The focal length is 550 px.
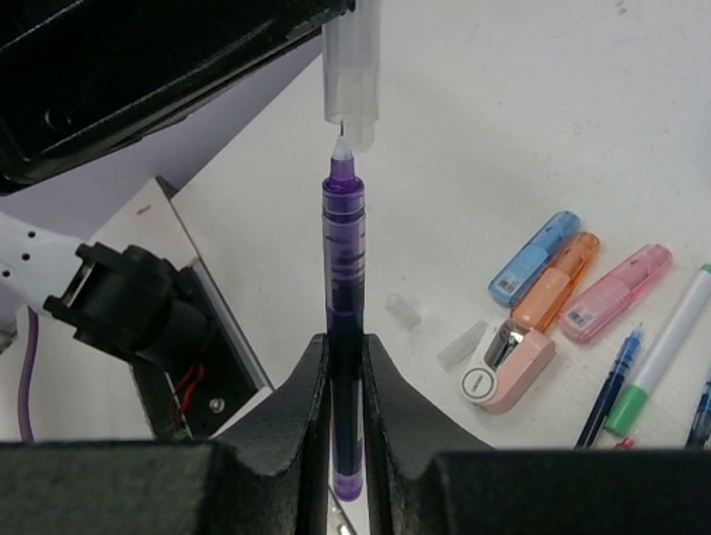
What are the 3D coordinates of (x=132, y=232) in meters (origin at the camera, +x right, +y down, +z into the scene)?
(-0.283, -0.045, 0.697)

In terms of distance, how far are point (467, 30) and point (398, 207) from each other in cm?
22.2

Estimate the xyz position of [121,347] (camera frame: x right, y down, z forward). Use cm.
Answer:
(-19.2, 6.6, 45.0)

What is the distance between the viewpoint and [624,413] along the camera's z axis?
1.076 feet

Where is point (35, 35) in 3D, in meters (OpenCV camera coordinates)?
(-0.063, -0.045, 0.107)

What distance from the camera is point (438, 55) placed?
58.5cm

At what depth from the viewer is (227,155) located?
2.272ft

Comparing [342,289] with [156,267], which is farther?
[156,267]

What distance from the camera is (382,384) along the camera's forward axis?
10.9 centimetres

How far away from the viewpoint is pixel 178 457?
0.111 feet

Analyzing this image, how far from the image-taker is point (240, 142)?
69.2cm

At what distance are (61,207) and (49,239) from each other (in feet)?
1.013

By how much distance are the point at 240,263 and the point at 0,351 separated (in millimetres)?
399

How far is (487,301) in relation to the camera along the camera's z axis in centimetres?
41.9

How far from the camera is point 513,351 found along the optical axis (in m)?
0.365

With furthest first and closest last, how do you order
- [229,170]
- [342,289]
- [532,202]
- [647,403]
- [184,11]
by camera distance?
[229,170]
[532,202]
[647,403]
[342,289]
[184,11]

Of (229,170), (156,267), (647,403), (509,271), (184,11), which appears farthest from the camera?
(229,170)

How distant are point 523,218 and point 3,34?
1.267 feet

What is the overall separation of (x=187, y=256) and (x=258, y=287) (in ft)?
0.408

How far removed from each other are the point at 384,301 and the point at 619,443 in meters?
0.207

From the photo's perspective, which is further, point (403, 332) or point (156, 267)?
point (156, 267)

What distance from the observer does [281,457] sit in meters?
0.074

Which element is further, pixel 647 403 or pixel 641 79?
pixel 641 79
